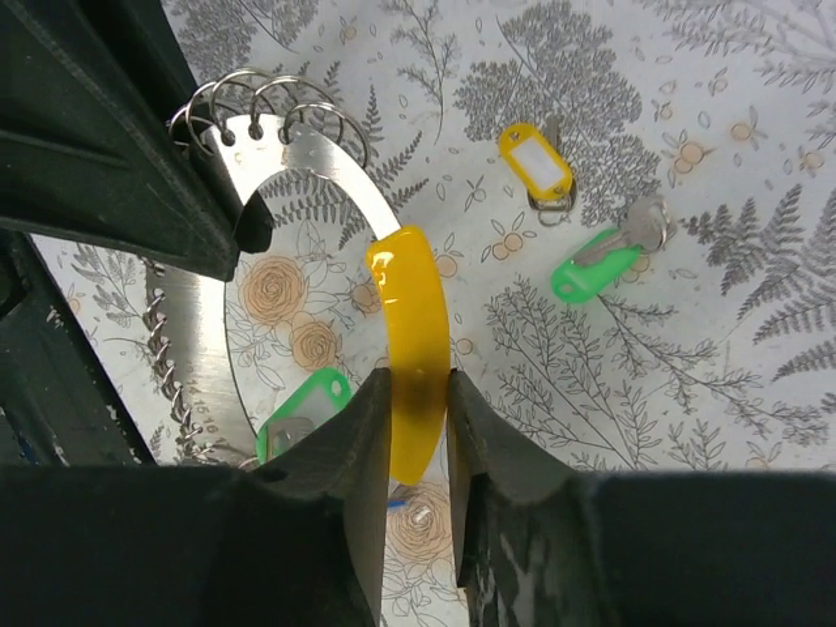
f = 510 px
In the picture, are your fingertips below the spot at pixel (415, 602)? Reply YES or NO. NO.
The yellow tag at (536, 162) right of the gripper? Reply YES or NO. YES
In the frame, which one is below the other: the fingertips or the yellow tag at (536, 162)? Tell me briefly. In the frame, the fingertips are below the yellow tag at (536, 162).
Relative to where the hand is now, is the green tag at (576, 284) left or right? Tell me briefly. The green tag at (576, 284) lies to the gripper's right.
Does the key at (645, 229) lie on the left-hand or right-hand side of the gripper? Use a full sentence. To bring the tool in line with the key at (645, 229), nudge it right.
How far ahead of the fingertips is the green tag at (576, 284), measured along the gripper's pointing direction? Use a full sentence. In the gripper's forward direction, the gap from the tips to the green tag at (576, 284) measures 8.4 cm.
